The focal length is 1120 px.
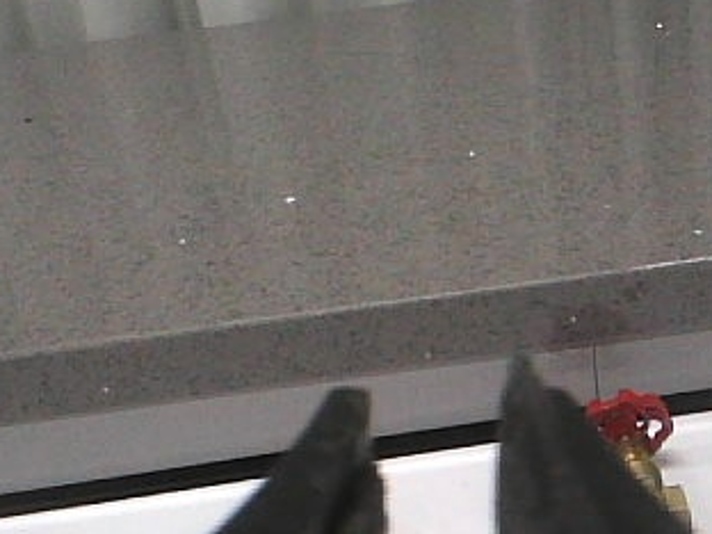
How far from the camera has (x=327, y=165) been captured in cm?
76.2

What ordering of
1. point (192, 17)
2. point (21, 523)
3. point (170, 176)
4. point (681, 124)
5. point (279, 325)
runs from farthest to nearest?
1. point (192, 17)
2. point (170, 176)
3. point (681, 124)
4. point (21, 523)
5. point (279, 325)

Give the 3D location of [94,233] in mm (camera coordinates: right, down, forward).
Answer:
(-161, -21, 711)

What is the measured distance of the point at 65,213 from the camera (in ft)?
2.460

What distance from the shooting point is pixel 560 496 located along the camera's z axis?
0.097 m

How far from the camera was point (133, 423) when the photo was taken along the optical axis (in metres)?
0.612

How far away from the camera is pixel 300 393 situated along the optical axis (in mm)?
604

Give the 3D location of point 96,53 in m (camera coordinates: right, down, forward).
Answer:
(-0.255, -0.212, 1.130)

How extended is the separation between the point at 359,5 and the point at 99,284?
0.621 meters

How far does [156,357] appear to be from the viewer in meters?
0.588

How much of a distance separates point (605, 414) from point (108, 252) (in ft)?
1.025

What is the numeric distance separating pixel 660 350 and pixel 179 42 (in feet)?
2.242

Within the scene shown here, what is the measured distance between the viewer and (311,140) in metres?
0.809

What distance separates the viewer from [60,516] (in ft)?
2.039

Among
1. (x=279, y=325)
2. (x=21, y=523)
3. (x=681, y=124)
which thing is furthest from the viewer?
(x=681, y=124)

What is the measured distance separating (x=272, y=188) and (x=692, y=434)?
0.310m

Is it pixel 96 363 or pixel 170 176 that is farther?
pixel 170 176

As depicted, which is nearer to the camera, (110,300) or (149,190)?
(110,300)

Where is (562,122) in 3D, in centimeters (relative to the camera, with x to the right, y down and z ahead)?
(14.4, -10.1, 76.9)

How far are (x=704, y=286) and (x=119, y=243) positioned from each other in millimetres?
347

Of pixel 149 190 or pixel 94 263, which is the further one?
pixel 149 190

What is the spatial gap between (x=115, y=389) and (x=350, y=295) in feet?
0.427

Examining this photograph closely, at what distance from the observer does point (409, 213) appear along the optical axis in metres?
0.670
